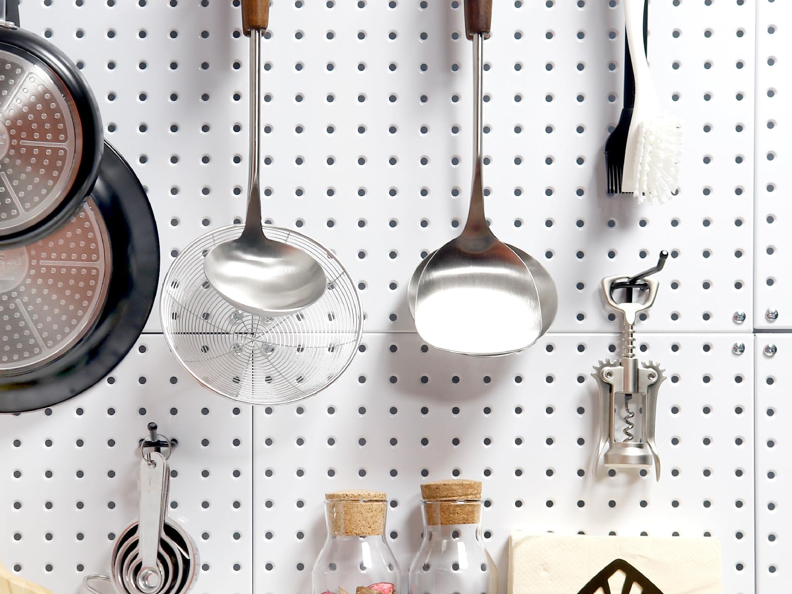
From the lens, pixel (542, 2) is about 122.1 centimetres away.
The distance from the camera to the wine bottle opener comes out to 119.2 centimetres.
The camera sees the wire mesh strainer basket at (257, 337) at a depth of 118.4 centimetres.
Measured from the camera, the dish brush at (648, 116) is 117.9 centimetres away.
